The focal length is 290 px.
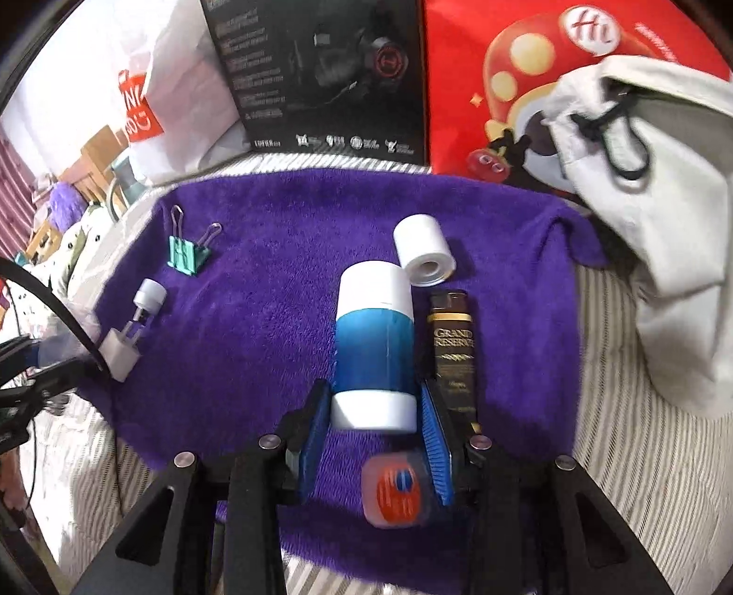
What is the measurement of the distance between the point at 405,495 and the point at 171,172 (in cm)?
40.9

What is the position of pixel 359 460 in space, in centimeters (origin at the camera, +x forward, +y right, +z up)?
(11.8, -0.4, -7.5)

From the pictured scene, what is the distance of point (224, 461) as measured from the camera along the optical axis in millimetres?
70

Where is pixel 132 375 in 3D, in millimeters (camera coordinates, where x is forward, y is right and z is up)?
(160, -179, -56)

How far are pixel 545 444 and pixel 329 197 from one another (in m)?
0.196

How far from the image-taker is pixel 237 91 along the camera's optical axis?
0.747 ft

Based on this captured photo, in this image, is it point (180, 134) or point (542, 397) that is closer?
point (542, 397)

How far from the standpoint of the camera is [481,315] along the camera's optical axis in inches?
5.82

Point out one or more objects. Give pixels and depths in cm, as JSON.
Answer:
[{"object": "dark lighter", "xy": [454, 351], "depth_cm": 13.0}, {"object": "blue tube", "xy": [374, 342], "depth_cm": 11.2}]

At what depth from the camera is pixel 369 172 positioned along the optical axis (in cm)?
17.9

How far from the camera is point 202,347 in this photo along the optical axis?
0.537 ft

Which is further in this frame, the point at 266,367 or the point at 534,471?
the point at 266,367

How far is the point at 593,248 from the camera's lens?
0.464 ft

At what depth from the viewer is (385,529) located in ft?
0.318

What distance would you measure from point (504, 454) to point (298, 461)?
5.9 centimetres

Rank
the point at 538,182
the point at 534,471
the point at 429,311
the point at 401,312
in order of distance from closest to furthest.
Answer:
the point at 534,471
the point at 401,312
the point at 429,311
the point at 538,182

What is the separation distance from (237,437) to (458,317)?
0.436ft

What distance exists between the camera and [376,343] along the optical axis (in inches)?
4.38
